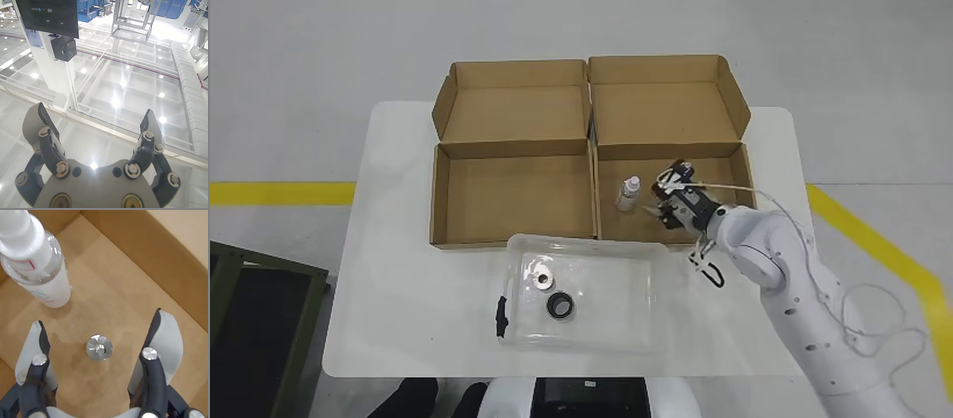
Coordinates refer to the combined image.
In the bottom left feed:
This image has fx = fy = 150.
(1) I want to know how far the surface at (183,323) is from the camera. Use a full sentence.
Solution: The surface at (183,323) appears at a camera distance of 0.203 meters.
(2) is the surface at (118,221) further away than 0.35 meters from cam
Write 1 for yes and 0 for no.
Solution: 0
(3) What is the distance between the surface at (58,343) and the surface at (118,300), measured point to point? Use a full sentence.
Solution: The distance from the surface at (58,343) to the surface at (118,300) is 0.091 meters.
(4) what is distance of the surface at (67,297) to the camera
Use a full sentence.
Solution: The range from the camera to the surface at (67,297) is 0.171 meters.
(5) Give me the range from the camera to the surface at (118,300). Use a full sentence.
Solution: The surface at (118,300) is at a depth of 0.196 meters.
